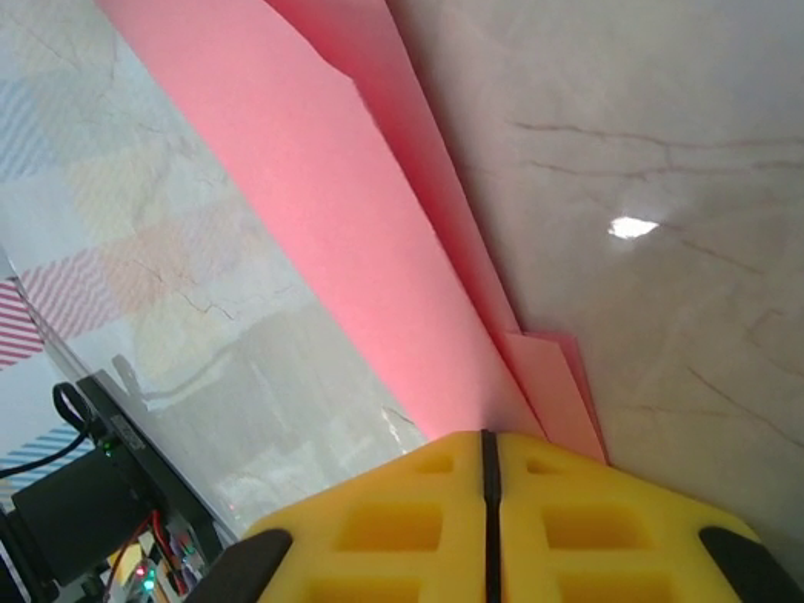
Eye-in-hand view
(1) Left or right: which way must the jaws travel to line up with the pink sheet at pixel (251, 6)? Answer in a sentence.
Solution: The pink sheet at pixel (251, 6) is positioned to the gripper's left.
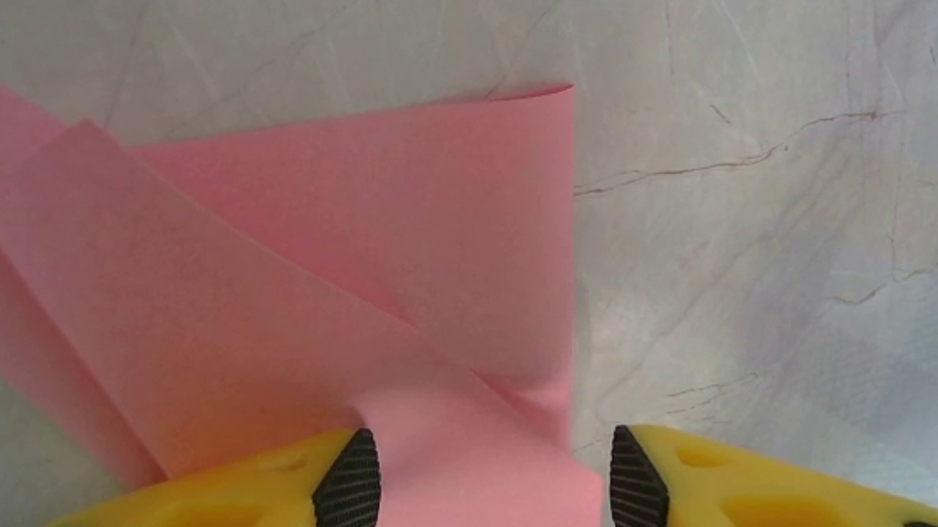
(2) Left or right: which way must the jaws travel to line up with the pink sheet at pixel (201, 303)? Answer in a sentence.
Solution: The pink sheet at pixel (201, 303) is positioned to the gripper's left.
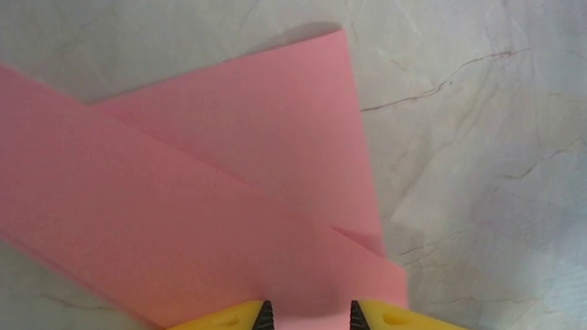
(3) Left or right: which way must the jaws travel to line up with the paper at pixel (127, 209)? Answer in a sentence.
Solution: The paper at pixel (127, 209) is positioned to the gripper's left.
